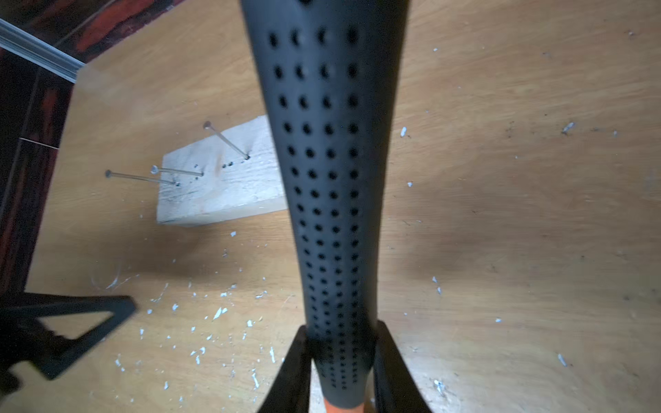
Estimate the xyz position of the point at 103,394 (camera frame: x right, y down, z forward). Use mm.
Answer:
(-311, 237, 310)

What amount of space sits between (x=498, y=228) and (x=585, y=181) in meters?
0.058

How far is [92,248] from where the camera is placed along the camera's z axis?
0.386m

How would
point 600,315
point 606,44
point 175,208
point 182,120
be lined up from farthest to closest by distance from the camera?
point 182,120, point 175,208, point 606,44, point 600,315

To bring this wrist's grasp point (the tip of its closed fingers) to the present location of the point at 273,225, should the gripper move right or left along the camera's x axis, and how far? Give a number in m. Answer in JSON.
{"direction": "left", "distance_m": 0.065}

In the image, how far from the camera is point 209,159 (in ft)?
0.804

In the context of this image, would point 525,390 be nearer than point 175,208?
Yes

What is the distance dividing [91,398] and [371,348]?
0.473m

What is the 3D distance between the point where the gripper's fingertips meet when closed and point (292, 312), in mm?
137

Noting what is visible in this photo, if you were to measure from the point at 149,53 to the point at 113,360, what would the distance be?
475 millimetres

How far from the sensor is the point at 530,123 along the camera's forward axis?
0.168 meters

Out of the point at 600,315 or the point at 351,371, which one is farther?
the point at 600,315

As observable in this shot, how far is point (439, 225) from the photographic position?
0.180 metres

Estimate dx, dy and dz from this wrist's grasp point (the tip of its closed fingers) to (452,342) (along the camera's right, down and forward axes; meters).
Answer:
(0.083, 0.041, 0.069)

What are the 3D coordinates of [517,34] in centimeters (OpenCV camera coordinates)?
(14.4, -12.5, 18.1)

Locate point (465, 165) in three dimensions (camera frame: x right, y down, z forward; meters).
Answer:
(0.102, -0.029, 0.180)

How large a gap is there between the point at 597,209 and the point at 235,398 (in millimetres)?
327

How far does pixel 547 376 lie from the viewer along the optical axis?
14.2cm

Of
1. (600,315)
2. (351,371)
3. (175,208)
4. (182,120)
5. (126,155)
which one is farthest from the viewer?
(126,155)

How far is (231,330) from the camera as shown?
0.243 meters

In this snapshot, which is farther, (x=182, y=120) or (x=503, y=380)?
(x=182, y=120)

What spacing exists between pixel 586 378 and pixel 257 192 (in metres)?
0.252

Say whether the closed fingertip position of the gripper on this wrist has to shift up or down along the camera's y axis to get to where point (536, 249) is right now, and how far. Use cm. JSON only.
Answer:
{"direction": "up", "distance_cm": 2.3}

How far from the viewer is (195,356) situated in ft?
0.844

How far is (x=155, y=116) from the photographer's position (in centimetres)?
37.9

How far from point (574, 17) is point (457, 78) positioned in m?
0.082

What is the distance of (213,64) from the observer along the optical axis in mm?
339
